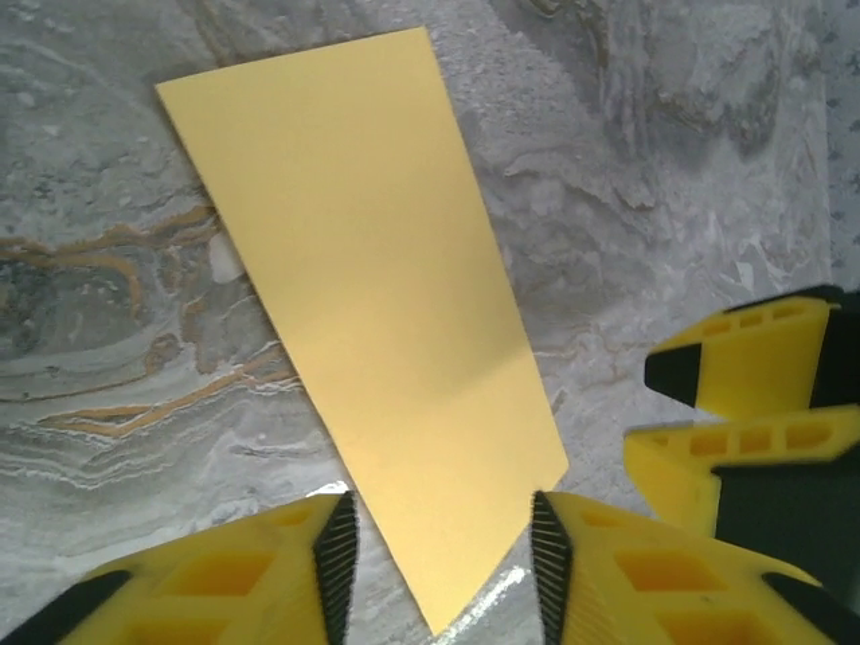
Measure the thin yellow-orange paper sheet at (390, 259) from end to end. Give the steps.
Real span ~ 19.1 cm
Edge pixels: (288, 55), (523, 525)
Apparent span = sqrt((523 - 288)**2 + (525 - 55)**2) = 525 px
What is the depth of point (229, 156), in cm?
13.7
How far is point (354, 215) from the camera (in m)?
0.163
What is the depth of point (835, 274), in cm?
54.1
